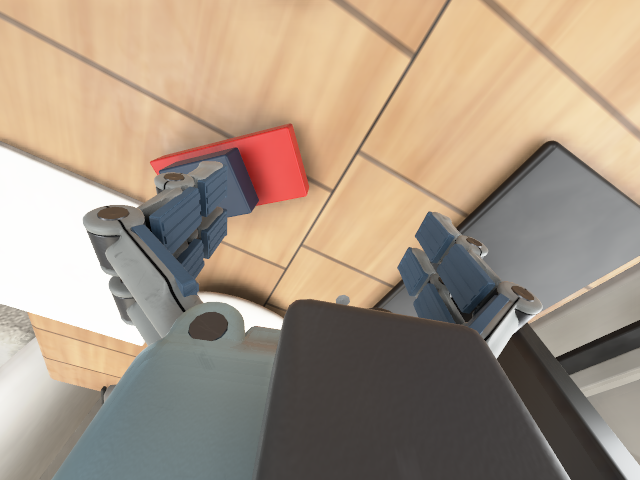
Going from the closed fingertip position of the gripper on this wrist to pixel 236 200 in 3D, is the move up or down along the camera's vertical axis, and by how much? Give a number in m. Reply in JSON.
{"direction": "up", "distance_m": 0.021}

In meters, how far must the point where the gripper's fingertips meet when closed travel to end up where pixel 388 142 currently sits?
0.109

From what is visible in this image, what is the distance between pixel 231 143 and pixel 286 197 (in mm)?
63

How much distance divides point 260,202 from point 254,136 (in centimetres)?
5.8

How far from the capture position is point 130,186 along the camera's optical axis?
0.244 metres

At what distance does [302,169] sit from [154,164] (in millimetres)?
130

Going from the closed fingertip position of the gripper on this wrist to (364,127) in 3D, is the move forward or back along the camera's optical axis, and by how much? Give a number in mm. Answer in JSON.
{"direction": "forward", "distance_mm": 49}

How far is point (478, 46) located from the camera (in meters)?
0.165

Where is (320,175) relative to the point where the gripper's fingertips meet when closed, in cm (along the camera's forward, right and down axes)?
(7.5, -0.2, -5.1)

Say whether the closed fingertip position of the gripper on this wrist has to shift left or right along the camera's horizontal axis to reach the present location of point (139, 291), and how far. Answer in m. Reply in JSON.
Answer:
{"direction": "left", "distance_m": 0.050}

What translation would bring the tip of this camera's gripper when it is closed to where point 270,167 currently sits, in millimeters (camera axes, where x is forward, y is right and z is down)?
(51, -45, -51)

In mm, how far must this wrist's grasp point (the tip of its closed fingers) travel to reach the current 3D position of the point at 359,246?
128

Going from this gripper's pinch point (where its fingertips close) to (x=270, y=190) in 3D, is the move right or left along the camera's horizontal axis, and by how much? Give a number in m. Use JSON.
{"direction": "left", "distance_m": 0.048}

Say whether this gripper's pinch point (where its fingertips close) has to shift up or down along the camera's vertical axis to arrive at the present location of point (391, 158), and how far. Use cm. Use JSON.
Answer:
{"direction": "up", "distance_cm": 6.3}

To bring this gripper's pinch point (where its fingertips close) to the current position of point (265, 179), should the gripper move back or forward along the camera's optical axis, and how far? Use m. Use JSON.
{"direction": "forward", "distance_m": 0.058}

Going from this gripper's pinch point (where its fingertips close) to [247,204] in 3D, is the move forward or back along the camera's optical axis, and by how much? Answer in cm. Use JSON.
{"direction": "forward", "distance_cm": 4.4}

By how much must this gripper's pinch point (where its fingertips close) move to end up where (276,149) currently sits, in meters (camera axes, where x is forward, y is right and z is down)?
(0.042, -0.038, -0.063)

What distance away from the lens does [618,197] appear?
207mm

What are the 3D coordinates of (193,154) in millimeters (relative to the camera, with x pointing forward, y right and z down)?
(198, -108, -73)

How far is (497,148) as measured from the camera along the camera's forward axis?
201 millimetres
